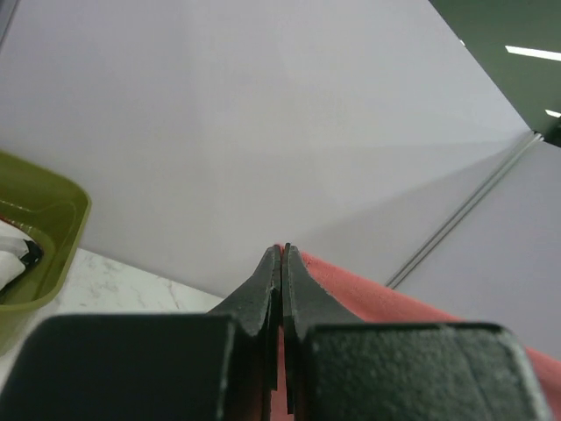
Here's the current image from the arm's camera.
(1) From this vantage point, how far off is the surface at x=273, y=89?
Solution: 76.1 centimetres
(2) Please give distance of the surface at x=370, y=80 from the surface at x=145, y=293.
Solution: 75.1 centimetres
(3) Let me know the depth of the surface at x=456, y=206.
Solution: 109.5 centimetres
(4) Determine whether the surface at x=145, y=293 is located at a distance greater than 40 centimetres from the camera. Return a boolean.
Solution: True
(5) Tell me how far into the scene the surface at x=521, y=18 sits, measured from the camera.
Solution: 209.1 centimetres
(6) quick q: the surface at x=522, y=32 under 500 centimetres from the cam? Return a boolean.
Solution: True
